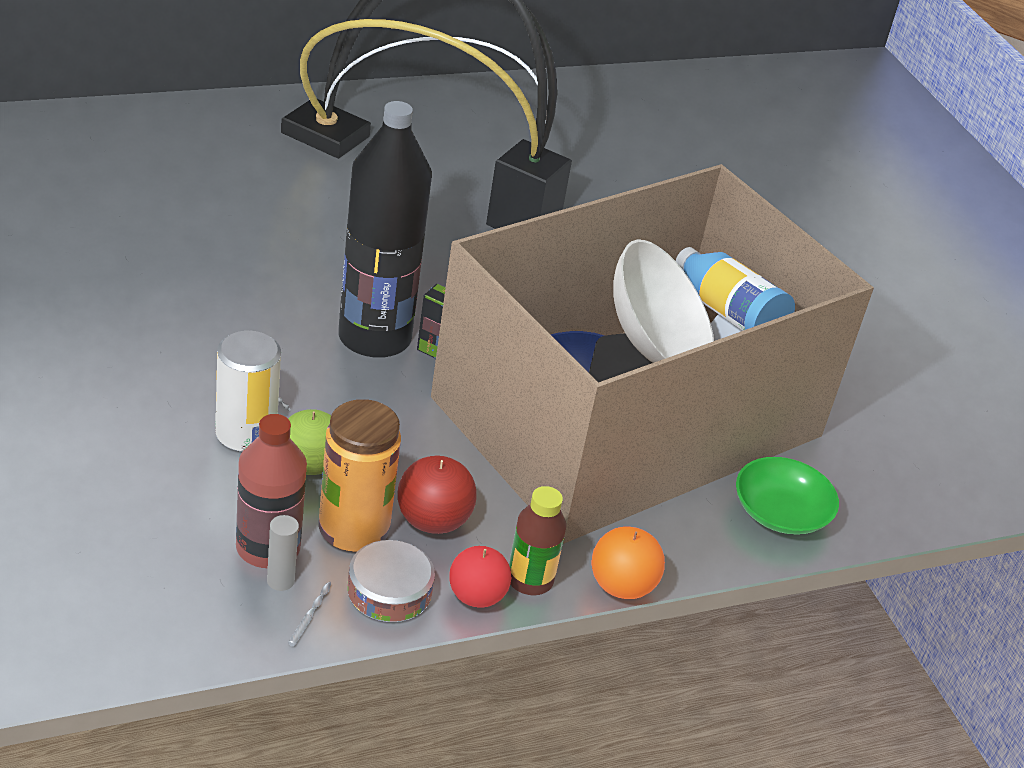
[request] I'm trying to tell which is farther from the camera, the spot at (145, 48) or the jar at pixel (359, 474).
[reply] The spot at (145, 48)
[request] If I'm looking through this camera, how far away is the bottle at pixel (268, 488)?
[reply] 1.56 metres
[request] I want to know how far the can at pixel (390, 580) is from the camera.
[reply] 1.59 metres
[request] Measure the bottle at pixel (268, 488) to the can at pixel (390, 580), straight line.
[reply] 0.15 metres
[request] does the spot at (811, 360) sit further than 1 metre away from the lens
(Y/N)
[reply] Y
